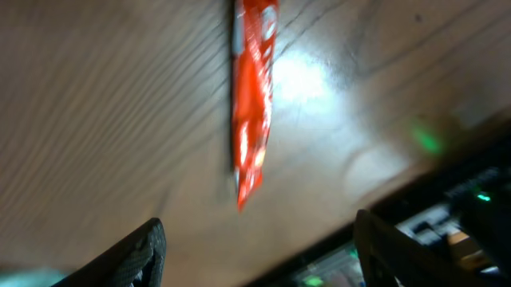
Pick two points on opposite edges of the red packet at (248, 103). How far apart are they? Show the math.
Actual size ≈ 2.3 cm
Edges: (233, 103), (271, 105)
Apparent size = √((271 - 233)² + (105 - 103)²) = 38 px
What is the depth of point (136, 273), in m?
0.076
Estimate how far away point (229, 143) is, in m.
0.192
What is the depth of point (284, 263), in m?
0.348
